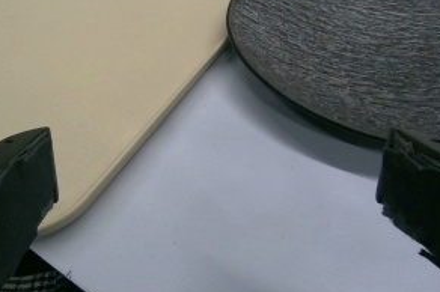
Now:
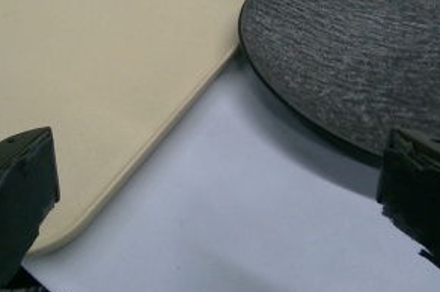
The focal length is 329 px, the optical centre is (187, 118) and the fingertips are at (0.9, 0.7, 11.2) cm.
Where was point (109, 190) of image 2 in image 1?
[107, 174]
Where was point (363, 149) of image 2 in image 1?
[345, 127]
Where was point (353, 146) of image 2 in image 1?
[335, 124]
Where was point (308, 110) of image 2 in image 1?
[293, 94]
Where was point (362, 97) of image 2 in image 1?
[345, 82]
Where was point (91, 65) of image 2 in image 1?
[87, 62]
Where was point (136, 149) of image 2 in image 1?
[132, 137]
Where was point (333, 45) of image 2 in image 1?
[318, 35]
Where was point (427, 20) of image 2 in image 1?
[407, 9]
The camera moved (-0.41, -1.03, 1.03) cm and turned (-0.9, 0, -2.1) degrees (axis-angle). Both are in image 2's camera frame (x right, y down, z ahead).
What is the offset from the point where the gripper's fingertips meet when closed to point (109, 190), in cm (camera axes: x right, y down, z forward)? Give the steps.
In image 1: (107, 174)
Lens distortion: small
Without the rotation = (107, 174) rotated by (0.9, 0, 2.1) degrees = (105, 166)
Disparity in y = 166 − 190 = -24 px
Pixels from centre = 166 − 118 = 48 px
Depth = (focal length × move down − pixels from centre × move ahead) ÷ disparity = (329 × (-1.03) − 48 × 1.03) ÷ (-24) = (-338.87 − 49.44) ÷ (-24) = -388.31 ÷ (-24) = 16.2 cm
Right of the camera = (x − centre x) × depth ÷ focal length = (109 − 187) × 16.2 ÷ 329 = -3.8 cm
Down from the camera = (y − centre y) × depth ÷ focal length = (190 − 118) × 16.2 ÷ 329 = 3.5 cm
Offset = (right, down, depth) − fingertips = (-3.8, 3.5, 16.2) − (0.9, 0.7, 11.2) = (-4.7, 2.8, 5.0) cm
Is that point where the fingertips would close? no
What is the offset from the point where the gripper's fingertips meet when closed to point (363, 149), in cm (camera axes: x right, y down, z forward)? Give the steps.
In image 1: (345, 127)
Lens distortion: small
Without the rotation = (345, 127) rotated by (0.9, 0, 2.1) degrees = (345, 128)
Disparity in y = 128 − 149 = -21 px
Pixels from centre = 128 − 118 = 10 px
Depth = (focal length × move down − pixels from centre × move ahead) ÷ disparity = (329 × (-1.03) − 10 × 1.03) ÷ (-21) = (-338.87 − 10.3) ÷ (-21) = -349.17 ÷ (-21) = 16.6 cm
Right of the camera = (x − centre x) × depth ÷ focal length = (363 − 187) × 16.6 ÷ 329 = 8.9 cm
Down from the camera = (y − centre y) × depth ÷ focal length = (149 − 118) × 16.6 ÷ 329 = 1.6 cm
Offset = (right, down, depth) − fingertips = (8.9, 1.6, 16.6) − (0.9, 0.7, 11.2) = (8.0, 0.9, 5.4) cm
Is that point where the fingertips would close? no
